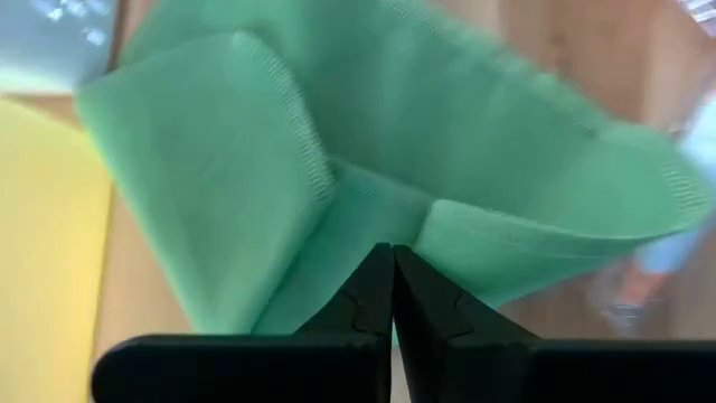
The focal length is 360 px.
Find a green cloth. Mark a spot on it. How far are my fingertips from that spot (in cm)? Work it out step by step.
Where the fingertips would meet: pixel (393, 268), depth ~ 11.0 cm
Green cloth: pixel (476, 167), depth ~ 10.8 cm
Ahead = object depth - fingertip depth = 10.8 - 11.0 = -0.2 cm
Right of the fingertips ~ 2.4 cm
Down from the fingertips ~ -3.0 cm
Total distance = sqrt(ahead**2 + right**2 + down**2) = sqrt((-0.2)**2 + 2.4**2 + (-3.0)**2) = 3.8 cm
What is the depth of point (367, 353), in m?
0.034
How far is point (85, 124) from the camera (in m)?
0.123
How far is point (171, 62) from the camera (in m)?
0.123
